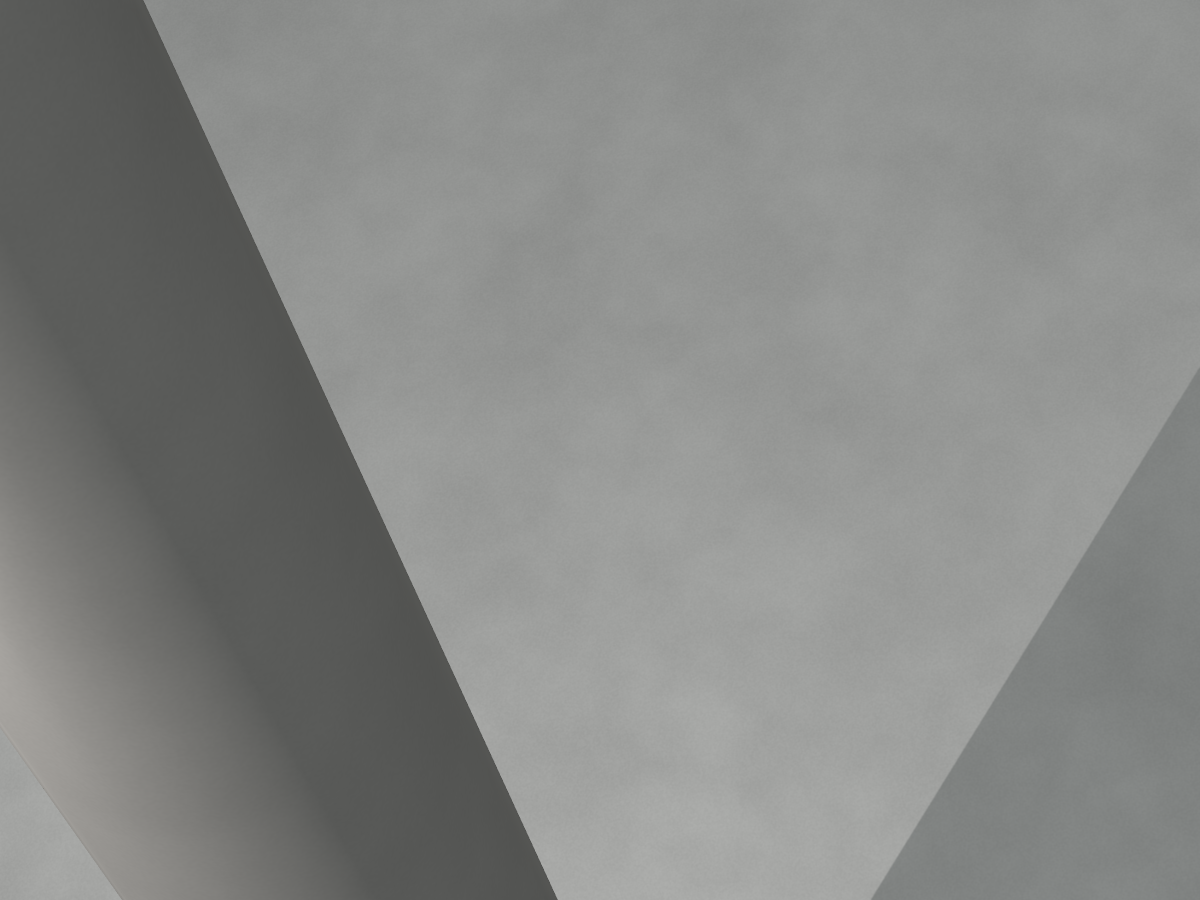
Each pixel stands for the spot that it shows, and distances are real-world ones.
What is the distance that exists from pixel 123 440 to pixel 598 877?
51.2cm

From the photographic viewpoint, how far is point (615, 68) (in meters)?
1.01

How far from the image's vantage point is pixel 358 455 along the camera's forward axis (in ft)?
3.19

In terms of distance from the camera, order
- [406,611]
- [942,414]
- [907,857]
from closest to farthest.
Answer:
[406,611] < [907,857] < [942,414]

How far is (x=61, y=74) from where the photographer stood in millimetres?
357

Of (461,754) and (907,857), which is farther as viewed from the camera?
(907,857)

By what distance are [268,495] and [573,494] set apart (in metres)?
0.52

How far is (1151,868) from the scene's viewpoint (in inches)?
33.53

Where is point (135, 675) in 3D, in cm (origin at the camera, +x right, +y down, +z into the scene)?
(-6.4, 3.1, 43.2)

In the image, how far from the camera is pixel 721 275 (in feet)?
3.18

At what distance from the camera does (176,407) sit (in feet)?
1.31

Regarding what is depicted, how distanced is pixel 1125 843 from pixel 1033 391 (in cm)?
14.4

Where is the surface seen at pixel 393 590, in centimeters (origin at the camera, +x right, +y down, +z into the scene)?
(-3.1, 2.1, 47.3)

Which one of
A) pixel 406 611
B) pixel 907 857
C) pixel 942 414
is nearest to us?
pixel 406 611

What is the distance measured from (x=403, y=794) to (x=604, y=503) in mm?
456

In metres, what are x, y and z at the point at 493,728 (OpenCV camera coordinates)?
(-0.031, 0.082, 0.919)

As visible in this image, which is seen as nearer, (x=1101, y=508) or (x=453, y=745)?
(x=453, y=745)

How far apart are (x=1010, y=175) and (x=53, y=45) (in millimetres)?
635

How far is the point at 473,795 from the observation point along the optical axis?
0.52 metres

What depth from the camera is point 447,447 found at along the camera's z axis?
3.167ft

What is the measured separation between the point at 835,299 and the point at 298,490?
21.13 inches

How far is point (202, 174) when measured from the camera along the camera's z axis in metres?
0.40

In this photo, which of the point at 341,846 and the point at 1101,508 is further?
the point at 1101,508
